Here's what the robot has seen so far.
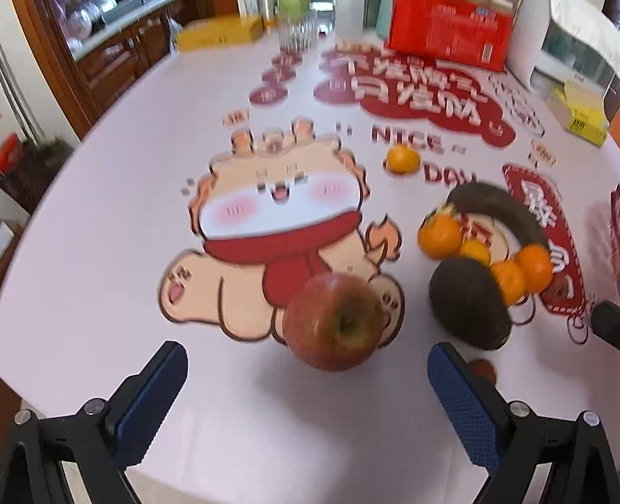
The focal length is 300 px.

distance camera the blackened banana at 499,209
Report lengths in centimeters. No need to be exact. 26
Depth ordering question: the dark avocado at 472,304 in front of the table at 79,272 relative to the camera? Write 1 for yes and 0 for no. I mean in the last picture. 1
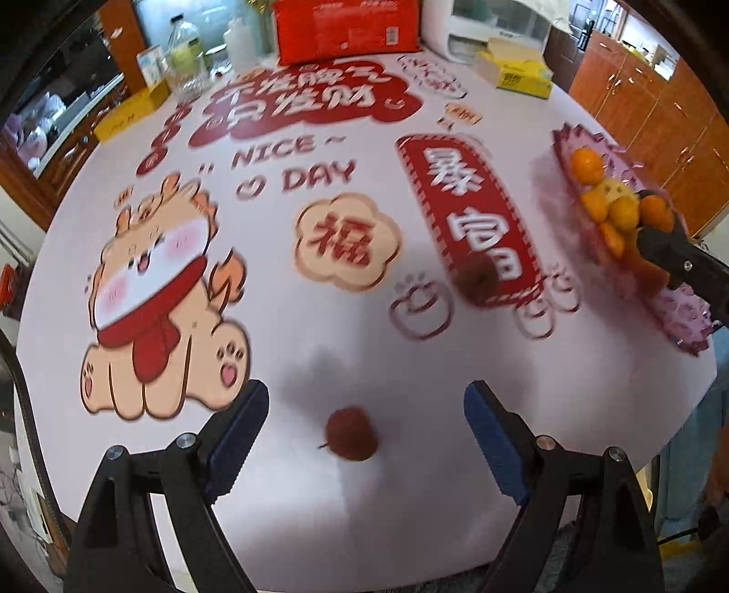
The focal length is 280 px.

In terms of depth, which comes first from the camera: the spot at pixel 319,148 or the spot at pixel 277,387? spot at pixel 277,387
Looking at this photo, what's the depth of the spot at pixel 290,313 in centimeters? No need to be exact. 19
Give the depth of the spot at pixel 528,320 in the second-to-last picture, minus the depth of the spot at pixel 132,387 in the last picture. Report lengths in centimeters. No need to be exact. 5
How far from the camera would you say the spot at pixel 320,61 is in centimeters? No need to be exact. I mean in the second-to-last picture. 45
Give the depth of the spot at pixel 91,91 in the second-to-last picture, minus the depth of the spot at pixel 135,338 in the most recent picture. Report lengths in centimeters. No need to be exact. 74
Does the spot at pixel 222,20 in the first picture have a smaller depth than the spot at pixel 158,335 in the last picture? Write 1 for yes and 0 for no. 0
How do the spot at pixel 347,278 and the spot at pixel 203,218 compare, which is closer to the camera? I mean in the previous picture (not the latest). spot at pixel 347,278
